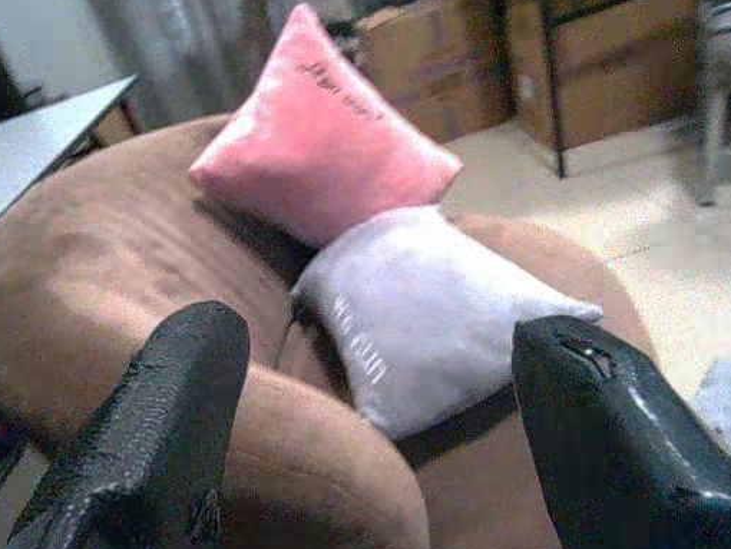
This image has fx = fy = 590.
The distance from the camera to pixel column 58, row 369 comes out to 17.9 inches.
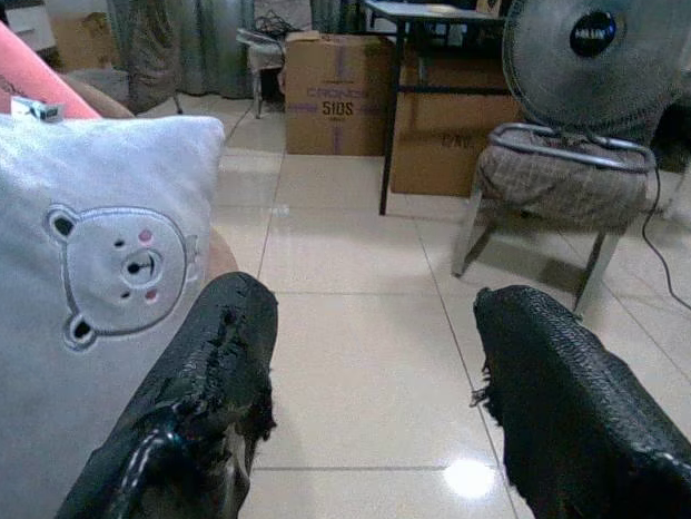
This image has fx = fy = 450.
The distance from the camera to pixel column 45, row 268 comes out to 10.7 inches.
